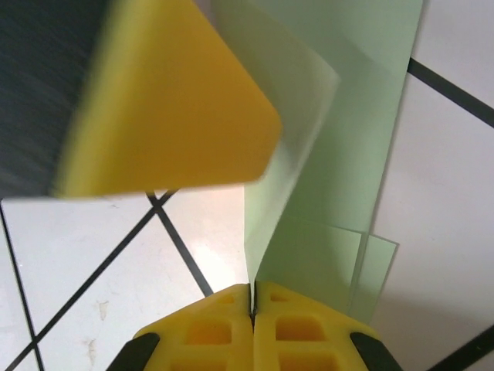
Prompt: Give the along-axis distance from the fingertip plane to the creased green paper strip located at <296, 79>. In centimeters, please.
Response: 4.9 centimeters

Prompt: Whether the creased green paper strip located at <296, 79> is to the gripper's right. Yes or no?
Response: Yes

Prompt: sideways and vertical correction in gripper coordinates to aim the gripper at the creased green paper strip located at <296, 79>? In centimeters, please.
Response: Right 1.6 centimeters / up 5.9 centimeters

